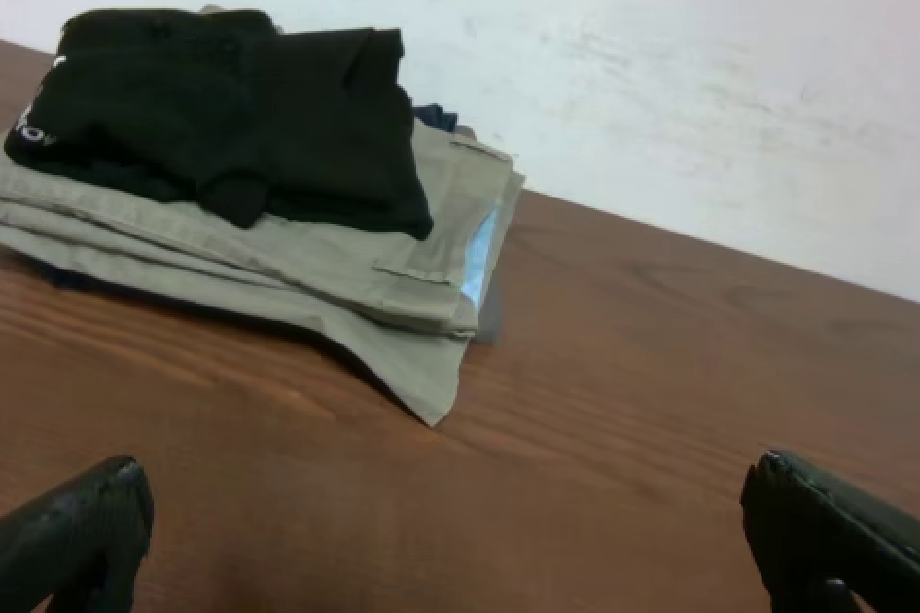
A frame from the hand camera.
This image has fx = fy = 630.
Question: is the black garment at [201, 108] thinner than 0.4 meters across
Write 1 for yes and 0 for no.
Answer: 1

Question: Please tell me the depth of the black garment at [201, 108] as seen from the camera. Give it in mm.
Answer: 330

